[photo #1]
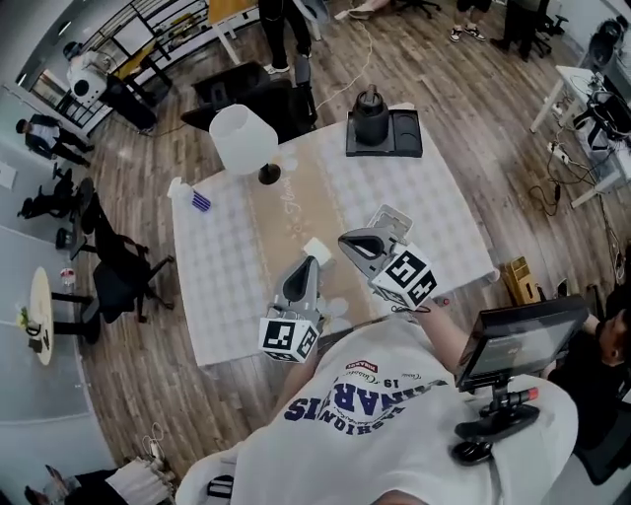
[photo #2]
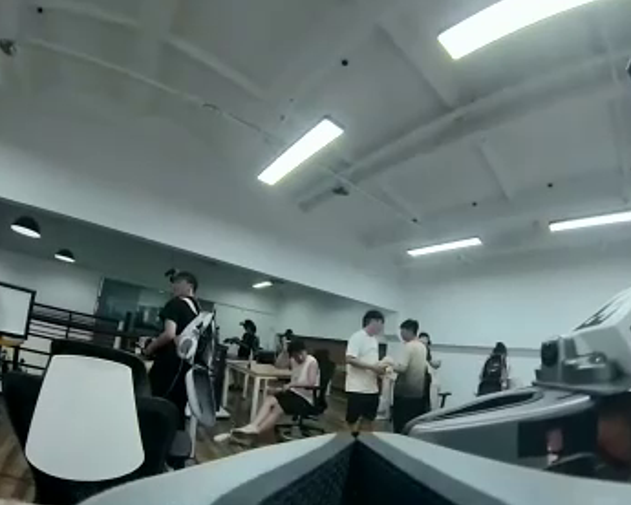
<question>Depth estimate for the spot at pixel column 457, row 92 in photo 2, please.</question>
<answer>From the lens, the spot at pixel column 457, row 92 in photo 2 is about 7.4 feet away.</answer>
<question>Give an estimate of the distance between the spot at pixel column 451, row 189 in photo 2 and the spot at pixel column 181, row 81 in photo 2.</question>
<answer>The actual distance between the spot at pixel column 451, row 189 in photo 2 and the spot at pixel column 181, row 81 in photo 2 is close to 11.7 feet.</answer>
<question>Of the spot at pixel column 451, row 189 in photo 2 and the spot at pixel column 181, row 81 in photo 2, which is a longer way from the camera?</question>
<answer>Looking at the spot at pixel column 451, row 189 in photo 2 and the spot at pixel column 181, row 81 in photo 2, the one further back is the spot at pixel column 451, row 189 in photo 2.</answer>
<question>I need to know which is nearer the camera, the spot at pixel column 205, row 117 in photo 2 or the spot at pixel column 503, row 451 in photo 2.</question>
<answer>Of the spot at pixel column 205, row 117 in photo 2 and the spot at pixel column 503, row 451 in photo 2, the shallower in depth is the spot at pixel column 503, row 451 in photo 2.</answer>
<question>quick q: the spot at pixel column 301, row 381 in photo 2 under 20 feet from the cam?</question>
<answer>Yep.</answer>
